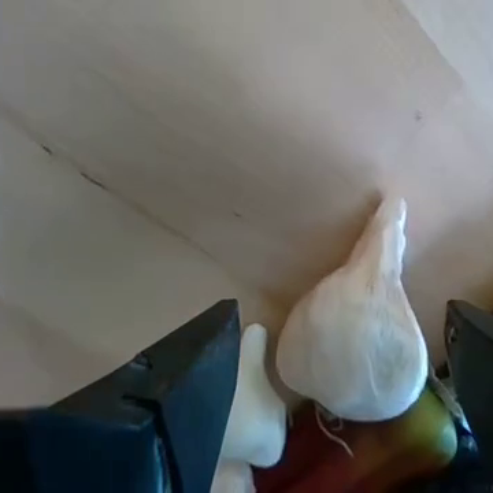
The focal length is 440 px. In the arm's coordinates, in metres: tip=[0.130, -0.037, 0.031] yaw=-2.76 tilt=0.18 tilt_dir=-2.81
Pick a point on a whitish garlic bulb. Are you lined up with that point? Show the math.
Whitish garlic bulb: at (351, 351)
Where the gripper would land: (326, 272)
Gap right in the image ≈ 0.004 m
Gap up in the image ≈ -0.017 m
Image right, in the arm's axes = (cos(yaw), sin(yaw)) = (cos(-2.76), sin(-2.76)) = (-0.928, -0.372)
Image up, in the arm's axes = (-sin(yaw), cos(yaw)) = (0.372, -0.928)
Move = gap right × image right + gap up × image up = 0.004 × (-0.928, -0.372) + (-0.017) × (0.372, -0.928) = (-0.010, 0.014) m
Goal = tip + move = (0.130, -0.037) + (-0.010, 0.014) = (0.120, -0.023) m
Distance to move = √((-0.010)² + 0.014²) = 0.017 m
Lined up (within 0.02 m)? 0.017 < 0.02, so yes
